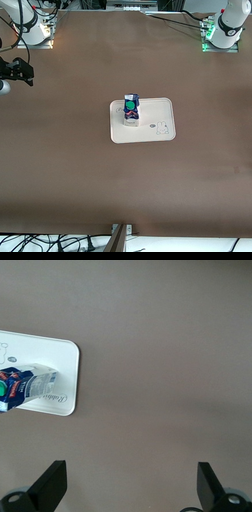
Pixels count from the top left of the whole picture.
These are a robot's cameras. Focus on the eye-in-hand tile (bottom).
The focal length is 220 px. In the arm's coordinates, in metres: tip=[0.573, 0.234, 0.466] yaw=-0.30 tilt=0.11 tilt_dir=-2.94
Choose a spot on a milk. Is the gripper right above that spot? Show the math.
Milk: at (18, 386)
Spot straight below the gripper: (159, 380)
Gap right in the picture ≈ -0.305 m
Gap up in the picture ≈ 0.007 m, ignoring height (the point only appears below the landing spot because of the viewpoint)
Picture right, in the arm's axes = (cos(yaw), sin(yaw)) = (cos(-0.30), sin(-0.30)) = (0.955, -0.296)
Picture up, in the arm's axes = (-sin(yaw), cos(yaw)) = (0.296, 0.955)
Move = gap right × picture right + gap up × picture up = -0.305 × (0.955, -0.296) + 0.007 × (0.296, 0.955) = (-0.289, 0.097) m
New position = tip + move = (0.573, 0.234) + (-0.289, 0.097) = (0.284, 0.331) m
Length of the move = √((-0.289)² + 0.097²) = 0.305 m
Lined up (within 0.02 m)? 0.305 ≥ 0.02, so no
